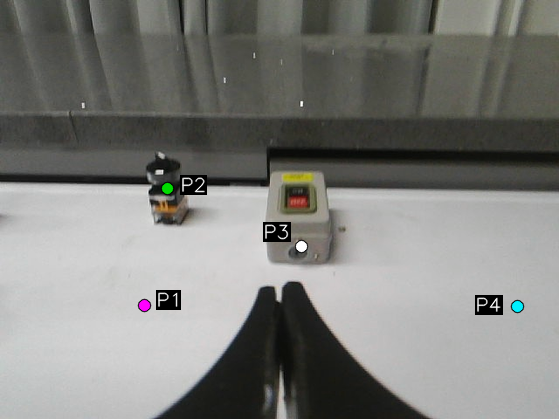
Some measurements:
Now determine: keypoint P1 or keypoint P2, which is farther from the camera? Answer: Keypoint P2
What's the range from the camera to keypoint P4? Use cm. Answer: 34.9 cm
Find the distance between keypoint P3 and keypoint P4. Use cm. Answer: 18.0 cm
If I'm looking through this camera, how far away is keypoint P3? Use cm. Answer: 38.2 cm
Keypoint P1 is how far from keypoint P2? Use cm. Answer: 12.6 cm
